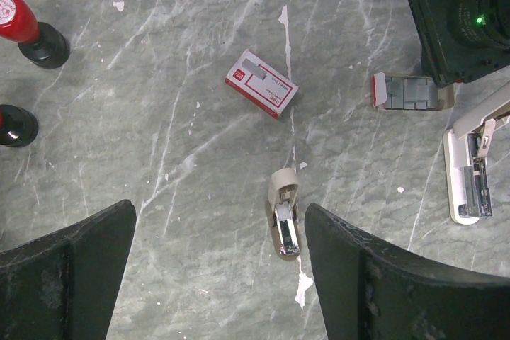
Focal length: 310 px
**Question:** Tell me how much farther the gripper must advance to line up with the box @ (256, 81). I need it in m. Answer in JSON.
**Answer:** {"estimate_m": 0.190}

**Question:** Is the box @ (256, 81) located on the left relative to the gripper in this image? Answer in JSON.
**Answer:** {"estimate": false}

